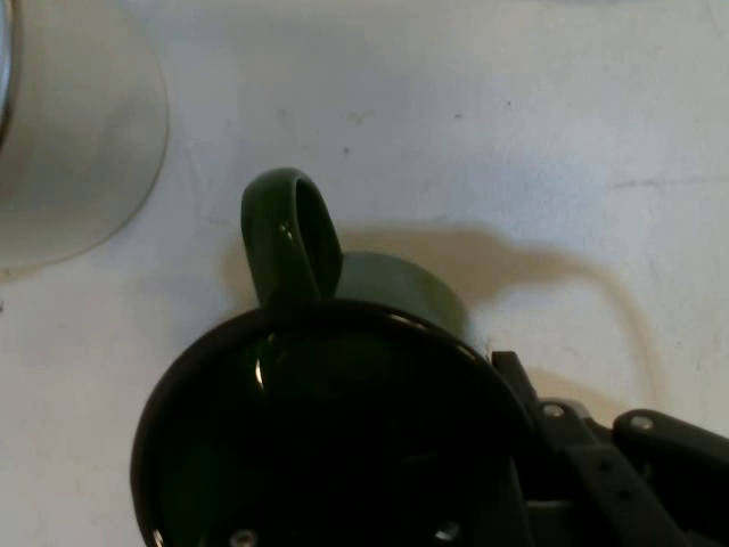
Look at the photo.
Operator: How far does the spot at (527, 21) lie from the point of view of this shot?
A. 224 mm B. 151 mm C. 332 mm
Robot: A. 224 mm
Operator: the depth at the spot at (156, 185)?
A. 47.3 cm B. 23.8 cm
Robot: B. 23.8 cm
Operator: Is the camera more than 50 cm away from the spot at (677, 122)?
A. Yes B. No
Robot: B. No
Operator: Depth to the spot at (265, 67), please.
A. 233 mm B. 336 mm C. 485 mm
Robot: A. 233 mm
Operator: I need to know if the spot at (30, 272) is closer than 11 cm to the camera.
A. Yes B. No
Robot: B. No
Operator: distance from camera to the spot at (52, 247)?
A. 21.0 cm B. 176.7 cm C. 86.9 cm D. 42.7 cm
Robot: A. 21.0 cm
